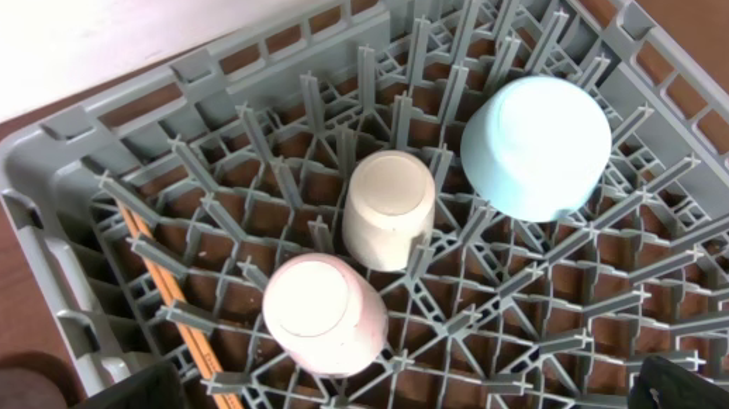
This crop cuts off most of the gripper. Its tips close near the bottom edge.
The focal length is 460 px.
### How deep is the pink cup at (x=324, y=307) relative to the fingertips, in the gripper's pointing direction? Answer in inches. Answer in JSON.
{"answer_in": 5.5}

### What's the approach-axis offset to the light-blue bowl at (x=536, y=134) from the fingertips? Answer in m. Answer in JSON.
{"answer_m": 0.265}

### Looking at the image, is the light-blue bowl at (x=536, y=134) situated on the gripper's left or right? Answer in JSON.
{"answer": "right"}

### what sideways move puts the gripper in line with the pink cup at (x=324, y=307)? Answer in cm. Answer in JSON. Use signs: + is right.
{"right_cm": -4.3}

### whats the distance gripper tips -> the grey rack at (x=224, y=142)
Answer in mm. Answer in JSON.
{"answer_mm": 374}

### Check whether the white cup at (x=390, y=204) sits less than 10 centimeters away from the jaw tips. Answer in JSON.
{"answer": false}

